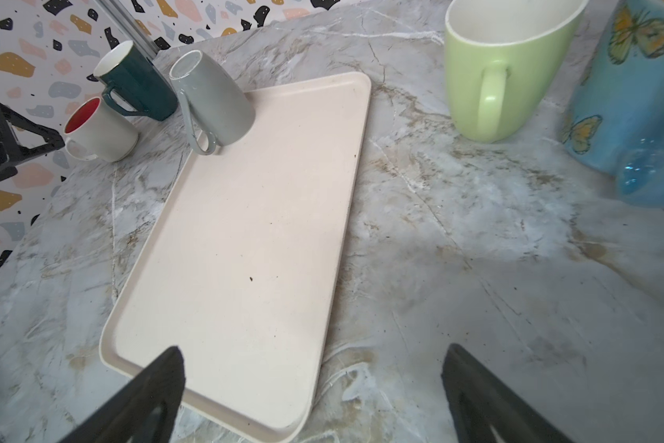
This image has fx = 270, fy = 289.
If the blue butterfly mug near (625, 87) were stacked directly on top of the pale grey mug near (215, 105), which way would the blue butterfly mug near (625, 87) have to shift sideways in the image: left or right?
1) left
2) right
1) left
If I tell a helper to swap the lime-green mug near (513, 19) with the pale grey mug near (215, 105), in which direction would they carry the lime-green mug near (513, 19) across the image, left or right?
1) left
2) right
1) left
If a torch held at the camera lights two identical objects, which ends up lit more weakly, the lime-green mug near (513, 19) or the pale grey mug near (215, 105)?
1) the pale grey mug
2) the lime-green mug
1) the pale grey mug
Suppose a sheet of paper hides the photo's right half. Would most of the blue butterfly mug near (625, 87) be hidden?
1) yes
2) no
1) yes
If a portrait-mode effect kept the foreground crisp and blurred the background, which of the pale grey mug near (215, 105) or the lime-green mug near (513, 19) would end up sharper?
1) the pale grey mug
2) the lime-green mug
2) the lime-green mug
